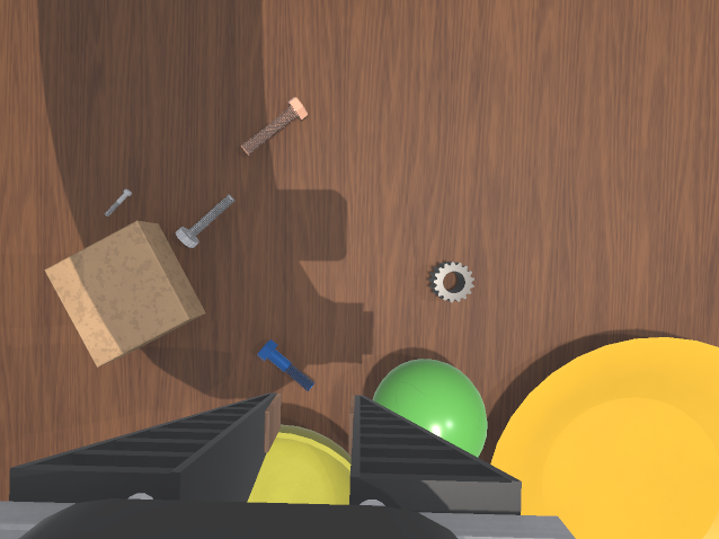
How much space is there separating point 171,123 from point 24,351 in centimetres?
18.6

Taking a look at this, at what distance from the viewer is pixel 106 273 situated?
226 millimetres

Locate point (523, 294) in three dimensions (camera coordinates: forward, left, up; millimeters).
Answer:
(247, -110, -17)

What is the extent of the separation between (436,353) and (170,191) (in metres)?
0.209

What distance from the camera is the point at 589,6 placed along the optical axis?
9.42 inches

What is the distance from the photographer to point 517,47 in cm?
24.1

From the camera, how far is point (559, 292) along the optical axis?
0.246 metres

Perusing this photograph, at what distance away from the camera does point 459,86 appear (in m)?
0.243

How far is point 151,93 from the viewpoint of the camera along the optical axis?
0.808 ft

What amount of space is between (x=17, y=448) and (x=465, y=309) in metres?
0.324

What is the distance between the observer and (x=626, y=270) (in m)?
0.245

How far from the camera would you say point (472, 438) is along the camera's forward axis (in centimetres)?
18.9

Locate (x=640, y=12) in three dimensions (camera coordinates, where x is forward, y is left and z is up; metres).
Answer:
(0.239, -0.182, 0.165)

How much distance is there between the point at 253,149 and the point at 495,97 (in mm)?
162
